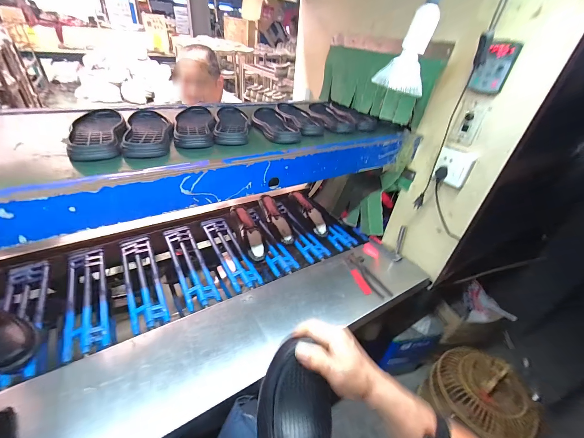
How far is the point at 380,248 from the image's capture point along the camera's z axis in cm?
106.9

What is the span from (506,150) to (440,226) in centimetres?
27.8

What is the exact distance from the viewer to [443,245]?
0.860 meters

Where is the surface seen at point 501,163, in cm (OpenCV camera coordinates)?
(52.4, -13.9, 65.2)

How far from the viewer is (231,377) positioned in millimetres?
578

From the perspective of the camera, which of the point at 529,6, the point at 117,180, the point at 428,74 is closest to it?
the point at 117,180

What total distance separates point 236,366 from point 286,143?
0.544 meters

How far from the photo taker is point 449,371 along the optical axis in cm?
109.7

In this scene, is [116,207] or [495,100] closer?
[116,207]

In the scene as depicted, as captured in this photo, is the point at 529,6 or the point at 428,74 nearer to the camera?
the point at 529,6

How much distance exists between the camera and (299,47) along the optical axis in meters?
1.234

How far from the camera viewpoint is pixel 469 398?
1010mm

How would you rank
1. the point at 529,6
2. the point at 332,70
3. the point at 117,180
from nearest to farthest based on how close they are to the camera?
the point at 117,180, the point at 529,6, the point at 332,70

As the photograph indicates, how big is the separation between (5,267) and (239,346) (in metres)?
0.831

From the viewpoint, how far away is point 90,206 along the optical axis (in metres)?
0.406

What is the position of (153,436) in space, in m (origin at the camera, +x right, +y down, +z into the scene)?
(-0.265, 0.416, 0.498)

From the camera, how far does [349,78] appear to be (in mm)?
976

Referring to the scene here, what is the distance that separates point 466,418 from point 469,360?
20.8 cm

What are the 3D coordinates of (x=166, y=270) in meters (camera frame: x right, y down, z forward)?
(-0.544, 0.223, 1.128)

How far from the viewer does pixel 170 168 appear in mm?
458

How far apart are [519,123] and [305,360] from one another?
70.7 centimetres

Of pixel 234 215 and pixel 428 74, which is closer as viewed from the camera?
pixel 428 74

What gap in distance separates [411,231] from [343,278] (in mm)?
310
